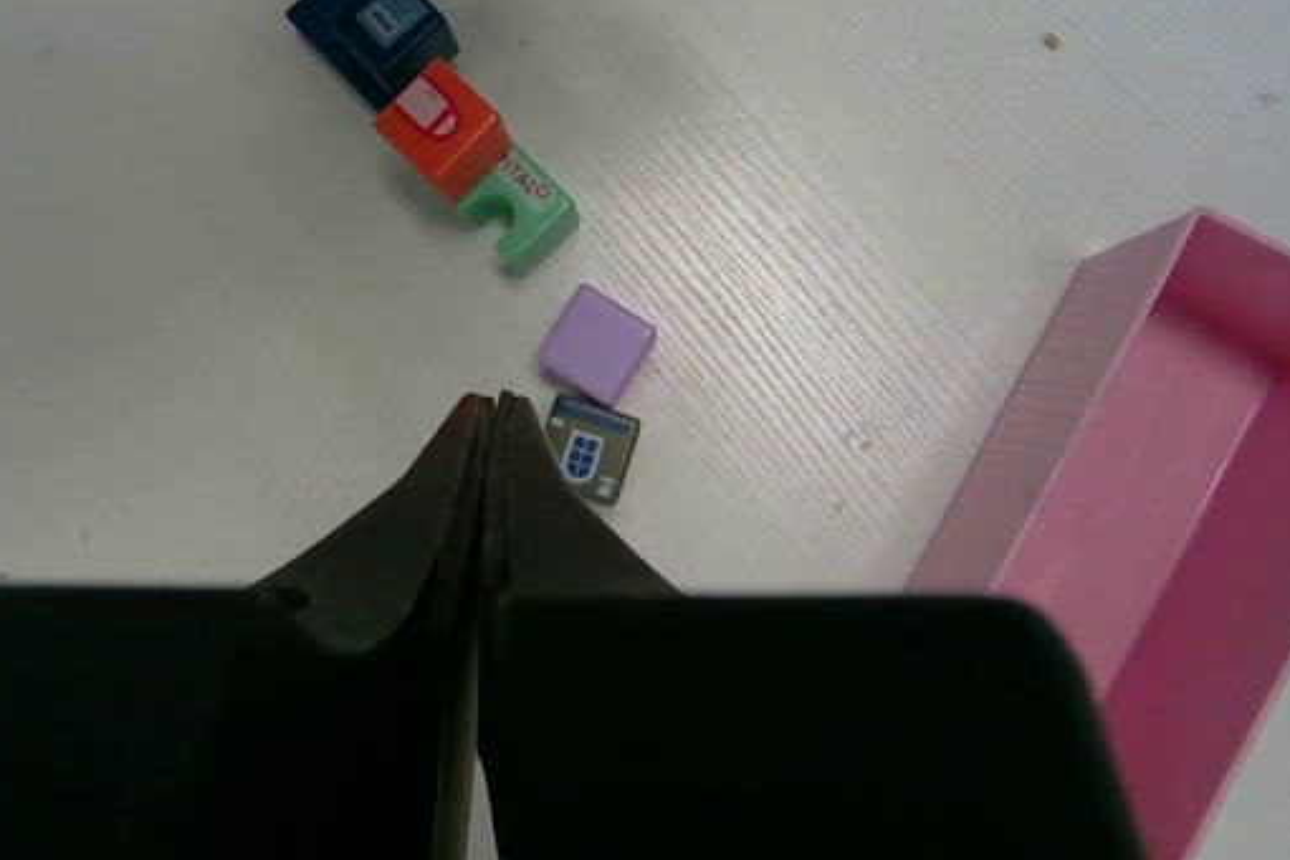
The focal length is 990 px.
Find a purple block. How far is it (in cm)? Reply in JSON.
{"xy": [598, 345], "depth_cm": 32.2}
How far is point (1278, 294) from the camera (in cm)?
28.4
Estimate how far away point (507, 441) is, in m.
0.124
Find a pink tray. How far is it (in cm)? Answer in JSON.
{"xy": [1154, 491], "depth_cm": 32.3}
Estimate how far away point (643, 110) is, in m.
0.361
